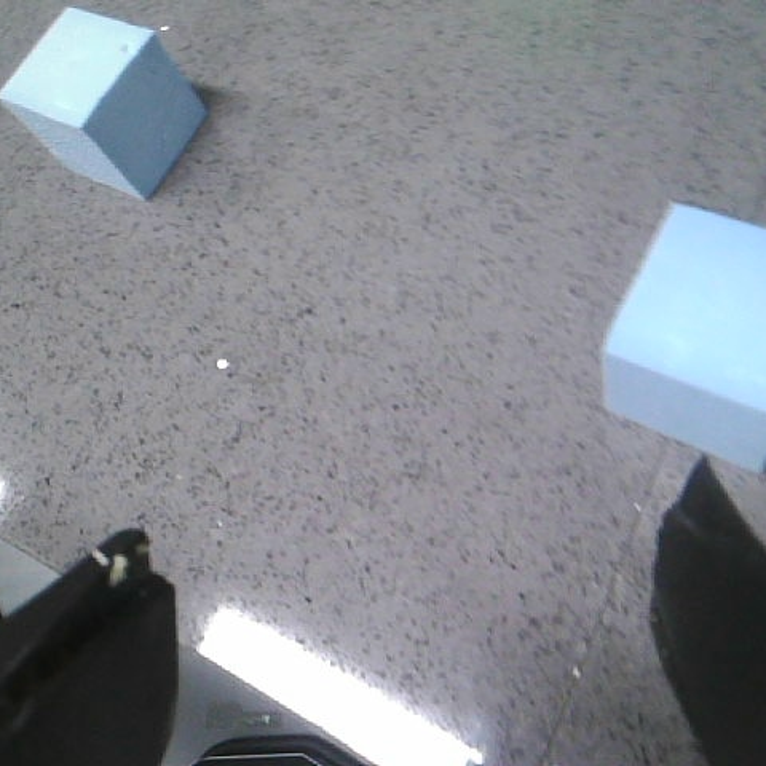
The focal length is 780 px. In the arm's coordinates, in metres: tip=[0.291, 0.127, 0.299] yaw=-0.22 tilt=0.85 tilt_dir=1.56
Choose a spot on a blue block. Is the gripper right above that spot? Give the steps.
Blue block: at (720, 327)
Going straight down, the gripper lands at: (538, 686)
Gap right in the picture ≈ 0.074 m
Gap up in the picture ≈ 0.099 m
Picture right, in the arm's axes = (cos(yaw), sin(yaw)) = (cos(-0.22), sin(-0.22)) = (0.976, -0.218)
Picture up, in the arm's axes = (-sin(yaw), cos(yaw)) = (0.218, 0.976)
Move = gap right × picture right + gap up × picture up = 0.074 × (0.976, -0.218) + 0.099 × (0.218, 0.976) = (0.094, 0.080) m
Target = tip + move = (0.291, 0.127) + (0.094, 0.080) = (0.385, 0.207) m
Distance to move = √(0.094² + 0.080²) = 0.123 m
Lined up (within 0.02 m)? 0.123 ≥ 0.02, so no
